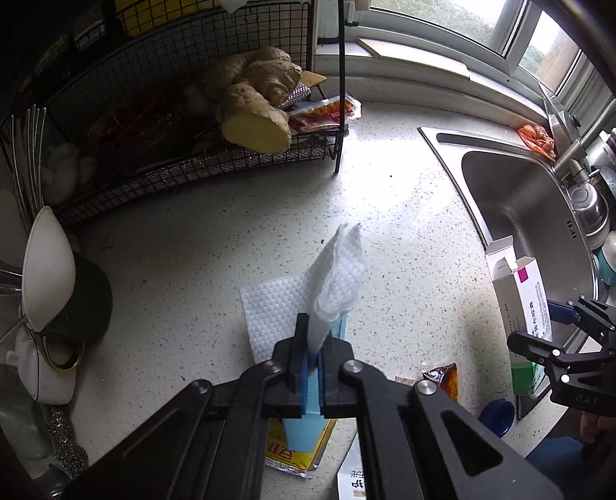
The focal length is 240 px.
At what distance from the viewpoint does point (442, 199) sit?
22.9 centimetres

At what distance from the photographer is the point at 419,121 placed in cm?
28.2

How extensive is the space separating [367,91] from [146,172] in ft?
0.995

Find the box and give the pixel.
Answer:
[519,296]

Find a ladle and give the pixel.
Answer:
(46, 269)

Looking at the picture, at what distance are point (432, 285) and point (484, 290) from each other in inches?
2.70

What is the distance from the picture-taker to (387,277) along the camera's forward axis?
7.63 inches

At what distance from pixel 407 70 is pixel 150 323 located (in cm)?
44.5

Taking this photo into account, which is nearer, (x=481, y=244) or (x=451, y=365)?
(x=451, y=365)

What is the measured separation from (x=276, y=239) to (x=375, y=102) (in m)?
0.269

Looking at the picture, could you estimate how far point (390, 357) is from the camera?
0.169 metres

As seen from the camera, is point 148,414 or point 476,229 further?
point 476,229

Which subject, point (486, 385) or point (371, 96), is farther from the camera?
point (371, 96)

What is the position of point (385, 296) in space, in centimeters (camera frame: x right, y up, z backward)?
(6.2, -3.3, -18.8)

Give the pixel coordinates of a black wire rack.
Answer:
(192, 162)

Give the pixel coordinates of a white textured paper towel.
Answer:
(335, 280)

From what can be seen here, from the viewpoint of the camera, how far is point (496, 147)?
294 millimetres

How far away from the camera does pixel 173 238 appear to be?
0.198m

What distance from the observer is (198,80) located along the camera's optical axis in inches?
6.91

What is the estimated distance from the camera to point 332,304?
3.30 inches

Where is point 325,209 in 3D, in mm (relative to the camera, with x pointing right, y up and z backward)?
(13, 45, -215)
